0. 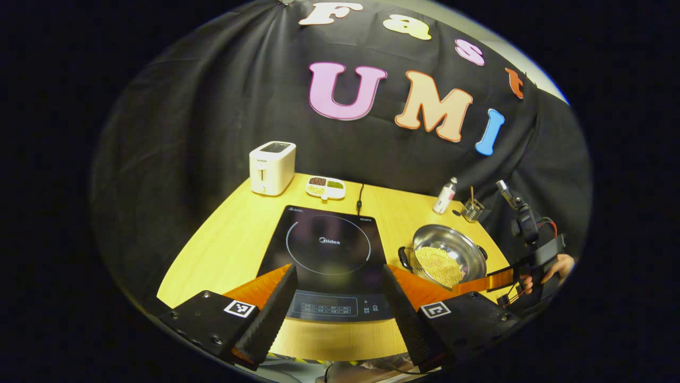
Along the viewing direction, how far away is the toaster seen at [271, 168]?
481 mm
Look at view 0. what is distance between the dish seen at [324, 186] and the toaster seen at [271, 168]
231 mm
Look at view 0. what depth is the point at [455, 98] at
511 mm
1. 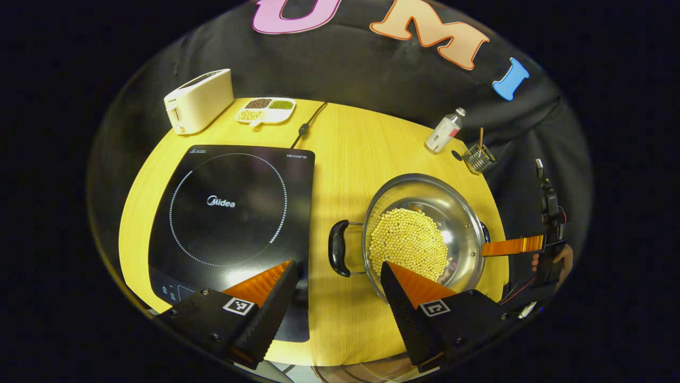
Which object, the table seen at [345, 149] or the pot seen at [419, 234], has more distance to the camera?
The table
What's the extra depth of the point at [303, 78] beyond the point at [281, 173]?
171 mm
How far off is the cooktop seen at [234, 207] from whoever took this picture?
187 mm
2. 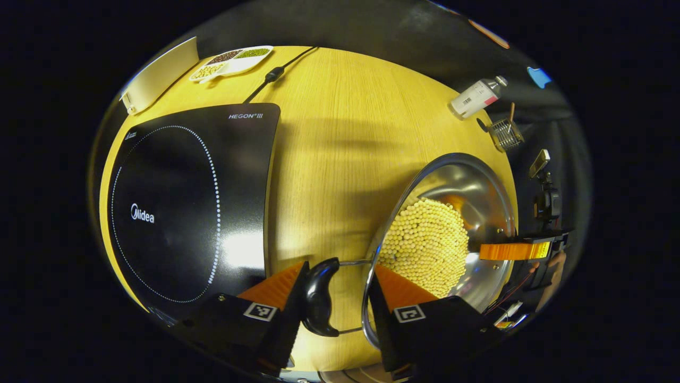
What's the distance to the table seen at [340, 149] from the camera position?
185 mm
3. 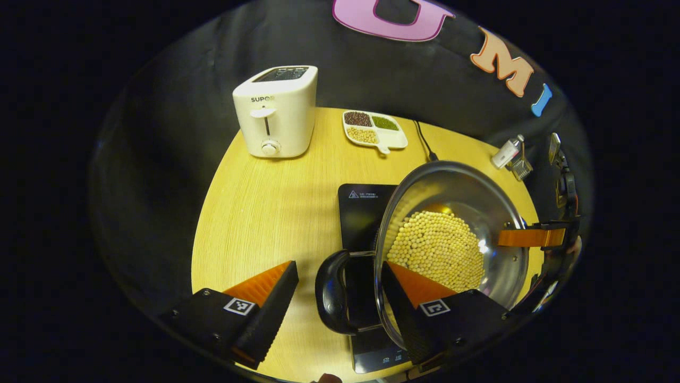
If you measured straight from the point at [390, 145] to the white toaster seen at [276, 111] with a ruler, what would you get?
240 mm
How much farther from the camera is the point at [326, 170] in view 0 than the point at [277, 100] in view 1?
371 mm
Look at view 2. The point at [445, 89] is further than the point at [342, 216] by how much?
133 mm
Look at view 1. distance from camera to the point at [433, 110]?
468 mm
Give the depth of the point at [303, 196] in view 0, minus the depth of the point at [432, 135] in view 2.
349 mm
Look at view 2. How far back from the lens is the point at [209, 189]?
103 mm
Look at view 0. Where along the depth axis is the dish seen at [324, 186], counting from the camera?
649 mm
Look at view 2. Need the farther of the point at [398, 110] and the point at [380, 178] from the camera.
The point at [398, 110]
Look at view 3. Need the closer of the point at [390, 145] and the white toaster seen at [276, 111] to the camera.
The white toaster seen at [276, 111]
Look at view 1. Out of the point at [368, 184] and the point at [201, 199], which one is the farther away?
The point at [368, 184]
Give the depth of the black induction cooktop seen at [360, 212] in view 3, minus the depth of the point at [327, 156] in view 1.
-127 mm
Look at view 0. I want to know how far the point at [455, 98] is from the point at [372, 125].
431 mm
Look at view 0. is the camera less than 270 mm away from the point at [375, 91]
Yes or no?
No
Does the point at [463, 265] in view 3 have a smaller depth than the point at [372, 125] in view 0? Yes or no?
Yes
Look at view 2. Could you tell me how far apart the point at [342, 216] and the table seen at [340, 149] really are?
85 mm
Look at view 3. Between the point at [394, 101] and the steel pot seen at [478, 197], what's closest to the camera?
The steel pot seen at [478, 197]
